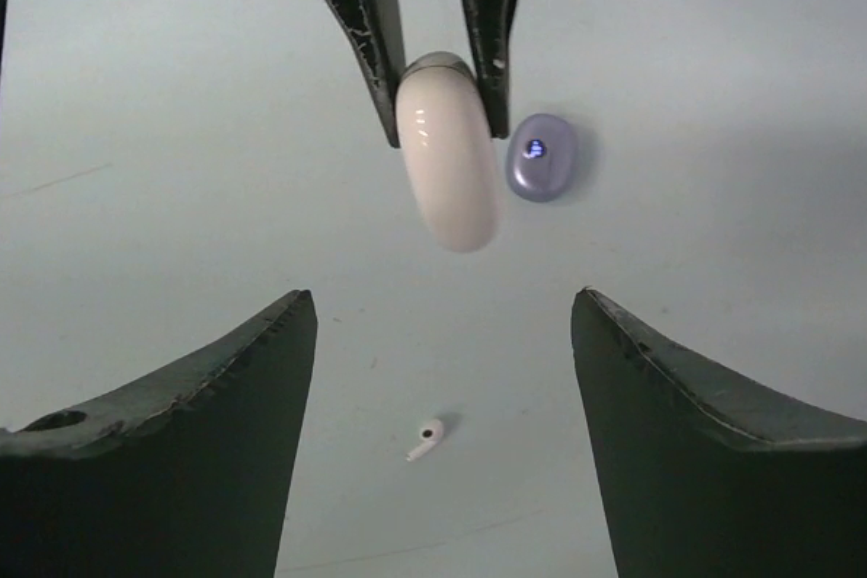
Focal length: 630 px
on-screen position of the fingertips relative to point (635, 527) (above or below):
above
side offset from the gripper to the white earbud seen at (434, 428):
0.007 m to the left
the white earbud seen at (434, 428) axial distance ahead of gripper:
0.076 m
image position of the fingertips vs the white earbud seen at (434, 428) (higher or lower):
higher
